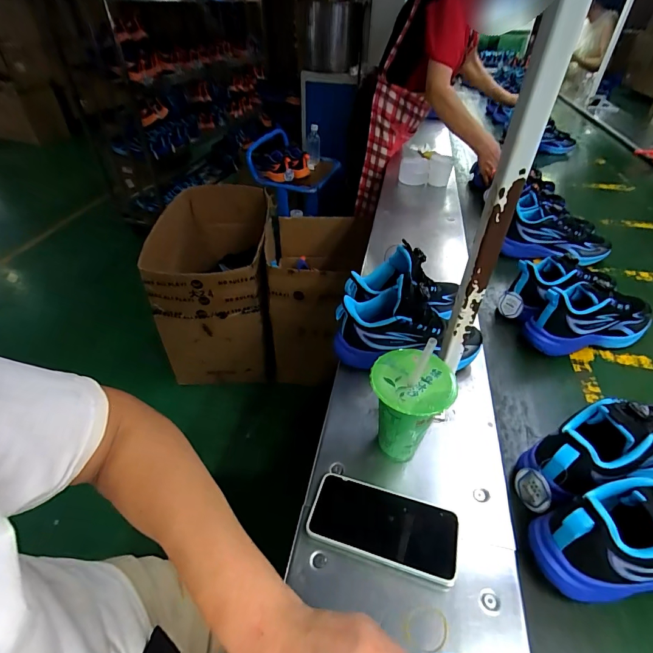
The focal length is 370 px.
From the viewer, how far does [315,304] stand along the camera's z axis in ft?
3.998

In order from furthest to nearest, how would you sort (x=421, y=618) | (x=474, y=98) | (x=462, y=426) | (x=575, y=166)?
(x=474, y=98)
(x=575, y=166)
(x=462, y=426)
(x=421, y=618)

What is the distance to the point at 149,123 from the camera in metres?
1.927

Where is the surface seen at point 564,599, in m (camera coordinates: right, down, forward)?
(0.248, 0.285, 0.390)

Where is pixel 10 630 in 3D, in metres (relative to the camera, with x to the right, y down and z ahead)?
(-0.141, 0.135, 0.167)

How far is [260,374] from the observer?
1.416 meters

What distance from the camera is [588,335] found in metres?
0.645

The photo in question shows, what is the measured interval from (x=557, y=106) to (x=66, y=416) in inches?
111.21

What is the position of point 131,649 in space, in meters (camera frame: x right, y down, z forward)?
(-0.158, 0.261, 0.302)

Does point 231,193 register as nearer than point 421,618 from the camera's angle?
No

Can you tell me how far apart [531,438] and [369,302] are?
0.307m

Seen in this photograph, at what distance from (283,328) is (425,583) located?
3.278 feet

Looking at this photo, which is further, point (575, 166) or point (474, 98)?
point (474, 98)

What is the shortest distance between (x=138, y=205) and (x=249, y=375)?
1.431m

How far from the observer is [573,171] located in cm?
155.4

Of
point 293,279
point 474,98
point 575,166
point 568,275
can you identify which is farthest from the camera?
point 474,98

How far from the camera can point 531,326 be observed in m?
0.664

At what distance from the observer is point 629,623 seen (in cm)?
37.5

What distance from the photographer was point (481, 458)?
1.620ft

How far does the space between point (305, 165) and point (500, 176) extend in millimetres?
1409

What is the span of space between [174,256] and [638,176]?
6.709ft

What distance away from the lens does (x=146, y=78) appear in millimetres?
1853

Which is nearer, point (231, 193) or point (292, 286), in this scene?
point (292, 286)
